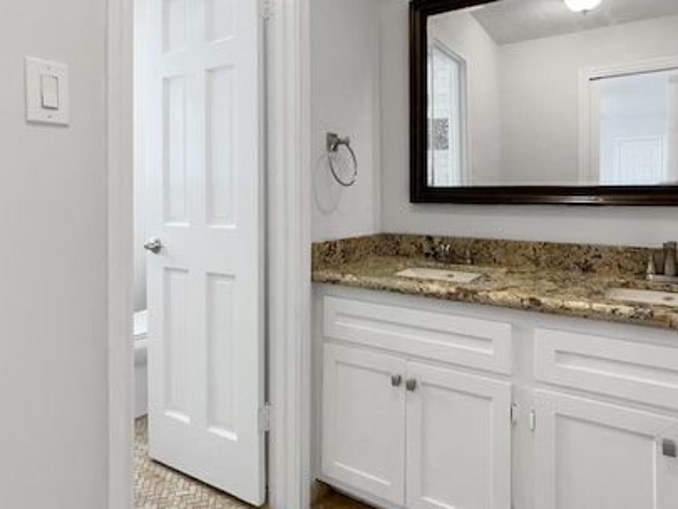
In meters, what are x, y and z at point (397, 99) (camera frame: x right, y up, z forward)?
(0.27, 0.72, 2.12)

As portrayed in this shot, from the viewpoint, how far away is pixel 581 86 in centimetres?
170

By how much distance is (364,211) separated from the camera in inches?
83.2

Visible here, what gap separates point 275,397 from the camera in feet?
5.83

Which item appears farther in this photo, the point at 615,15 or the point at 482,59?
the point at 482,59

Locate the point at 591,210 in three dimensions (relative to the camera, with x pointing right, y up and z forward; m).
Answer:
(0.93, 0.17, 1.74)

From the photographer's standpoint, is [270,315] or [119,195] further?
[270,315]

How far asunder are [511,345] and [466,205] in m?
0.78

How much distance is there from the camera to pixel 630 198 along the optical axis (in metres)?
1.64

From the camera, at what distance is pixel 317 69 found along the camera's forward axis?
5.67 feet

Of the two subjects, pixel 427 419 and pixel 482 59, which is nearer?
pixel 427 419

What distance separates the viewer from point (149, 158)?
200 cm

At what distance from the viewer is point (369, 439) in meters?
1.71

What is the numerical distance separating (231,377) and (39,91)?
3.95ft

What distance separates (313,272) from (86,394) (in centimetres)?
84

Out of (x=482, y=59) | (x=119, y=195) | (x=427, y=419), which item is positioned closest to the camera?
(x=119, y=195)

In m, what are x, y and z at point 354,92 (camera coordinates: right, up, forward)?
(0.06, 0.69, 1.96)

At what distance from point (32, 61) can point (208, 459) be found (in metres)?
1.55

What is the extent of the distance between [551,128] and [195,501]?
1.94m

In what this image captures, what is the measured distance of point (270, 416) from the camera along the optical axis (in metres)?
1.81

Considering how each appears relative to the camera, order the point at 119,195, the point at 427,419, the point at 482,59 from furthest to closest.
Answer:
the point at 482,59
the point at 427,419
the point at 119,195

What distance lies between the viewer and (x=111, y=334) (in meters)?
1.14

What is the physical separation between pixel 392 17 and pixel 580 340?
62.6 inches
